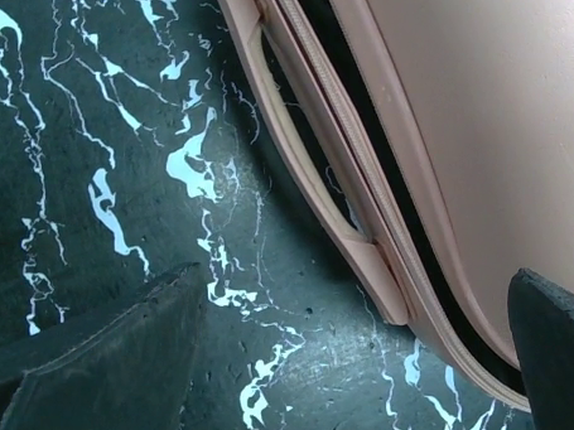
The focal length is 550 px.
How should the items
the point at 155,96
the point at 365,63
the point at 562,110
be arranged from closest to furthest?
the point at 562,110
the point at 365,63
the point at 155,96

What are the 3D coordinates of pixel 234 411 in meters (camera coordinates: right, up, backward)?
(-0.031, -0.121, -0.343)

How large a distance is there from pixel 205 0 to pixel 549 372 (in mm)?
312

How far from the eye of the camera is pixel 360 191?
0.254m

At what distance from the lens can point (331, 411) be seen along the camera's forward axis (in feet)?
1.155

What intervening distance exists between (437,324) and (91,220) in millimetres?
207

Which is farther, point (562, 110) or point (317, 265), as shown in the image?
point (317, 265)

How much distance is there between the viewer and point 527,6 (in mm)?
175

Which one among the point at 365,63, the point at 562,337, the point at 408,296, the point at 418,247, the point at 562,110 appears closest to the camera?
the point at 562,337

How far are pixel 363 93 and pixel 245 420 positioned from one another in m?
0.218

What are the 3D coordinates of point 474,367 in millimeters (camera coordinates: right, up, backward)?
(91, -74, -254)

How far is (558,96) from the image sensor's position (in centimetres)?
18.0

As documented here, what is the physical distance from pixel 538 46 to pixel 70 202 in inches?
10.50

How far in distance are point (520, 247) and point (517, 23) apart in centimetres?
8.4

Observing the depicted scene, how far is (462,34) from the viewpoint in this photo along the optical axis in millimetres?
186

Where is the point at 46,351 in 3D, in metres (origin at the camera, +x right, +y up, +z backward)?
(-0.038, -0.022, -0.092)

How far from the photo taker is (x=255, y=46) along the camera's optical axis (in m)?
0.271

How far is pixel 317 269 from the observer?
0.354m

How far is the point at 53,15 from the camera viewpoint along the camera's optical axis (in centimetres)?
33.6

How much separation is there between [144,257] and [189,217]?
3.5 cm

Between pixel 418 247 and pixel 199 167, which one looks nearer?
pixel 418 247

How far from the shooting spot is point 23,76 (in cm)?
33.3

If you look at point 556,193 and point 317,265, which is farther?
point 317,265
